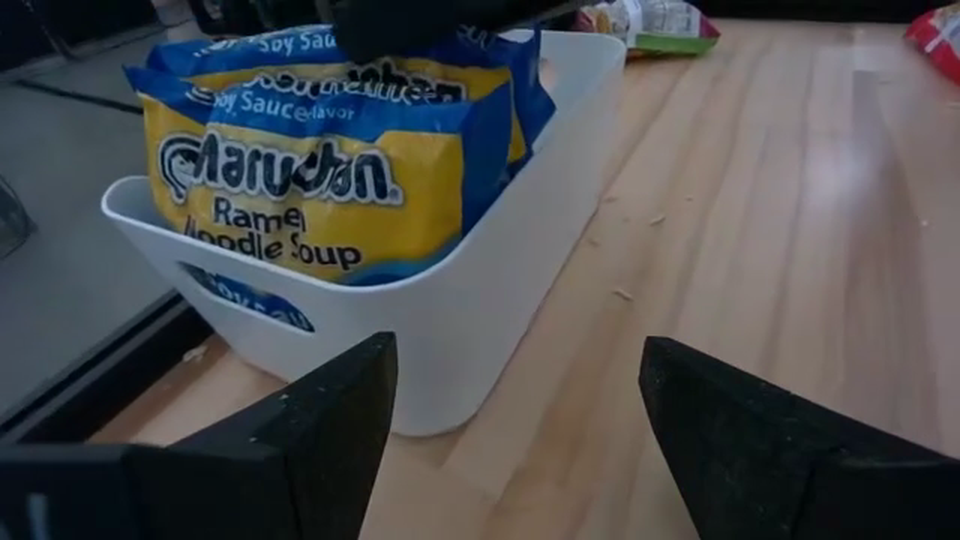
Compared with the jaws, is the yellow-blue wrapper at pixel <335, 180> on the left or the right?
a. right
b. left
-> b. left
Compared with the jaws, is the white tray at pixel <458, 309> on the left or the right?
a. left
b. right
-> a. left
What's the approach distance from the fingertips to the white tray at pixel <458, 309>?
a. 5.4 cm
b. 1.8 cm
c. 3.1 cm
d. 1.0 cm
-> c. 3.1 cm
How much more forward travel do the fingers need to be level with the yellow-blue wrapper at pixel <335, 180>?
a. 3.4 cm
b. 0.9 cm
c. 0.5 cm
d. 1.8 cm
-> a. 3.4 cm
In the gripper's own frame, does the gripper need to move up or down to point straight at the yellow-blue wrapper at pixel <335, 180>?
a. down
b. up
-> b. up
